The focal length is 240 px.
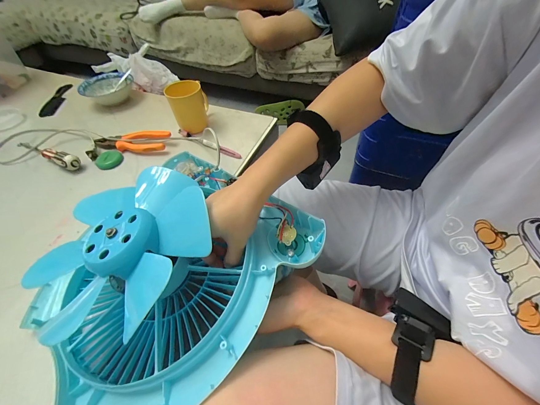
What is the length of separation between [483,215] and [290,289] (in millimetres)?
234

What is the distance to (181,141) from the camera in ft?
1.987

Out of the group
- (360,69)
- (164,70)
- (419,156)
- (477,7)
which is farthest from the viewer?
(164,70)

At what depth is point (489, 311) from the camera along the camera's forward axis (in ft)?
0.794

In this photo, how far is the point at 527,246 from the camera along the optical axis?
0.224 meters

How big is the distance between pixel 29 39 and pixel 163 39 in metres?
1.111

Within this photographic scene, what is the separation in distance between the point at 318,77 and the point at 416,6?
821 millimetres

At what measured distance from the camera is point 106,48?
1.475 m

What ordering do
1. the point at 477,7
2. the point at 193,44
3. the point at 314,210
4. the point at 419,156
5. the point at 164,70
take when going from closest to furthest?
the point at 477,7 → the point at 314,210 → the point at 419,156 → the point at 164,70 → the point at 193,44

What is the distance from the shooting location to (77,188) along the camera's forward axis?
1.693 ft

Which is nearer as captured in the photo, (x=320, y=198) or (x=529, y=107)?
(x=529, y=107)

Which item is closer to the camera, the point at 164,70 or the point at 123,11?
the point at 164,70

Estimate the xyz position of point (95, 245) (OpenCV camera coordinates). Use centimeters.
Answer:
(-19.9, 4.9, 27.4)

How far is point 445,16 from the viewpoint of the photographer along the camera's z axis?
22.6 cm

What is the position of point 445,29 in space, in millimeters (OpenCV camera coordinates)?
(166, -164, 226)

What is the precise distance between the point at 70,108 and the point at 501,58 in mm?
996

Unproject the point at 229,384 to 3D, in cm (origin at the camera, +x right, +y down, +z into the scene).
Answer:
(-3.9, 17.4, 22.9)

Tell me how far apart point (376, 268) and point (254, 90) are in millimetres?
1339

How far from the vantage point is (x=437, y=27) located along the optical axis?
0.232 meters

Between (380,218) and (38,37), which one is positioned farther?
(38,37)

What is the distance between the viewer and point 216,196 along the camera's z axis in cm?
30.3

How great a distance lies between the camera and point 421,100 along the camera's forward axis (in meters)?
0.278

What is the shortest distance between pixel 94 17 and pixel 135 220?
176.1 centimetres
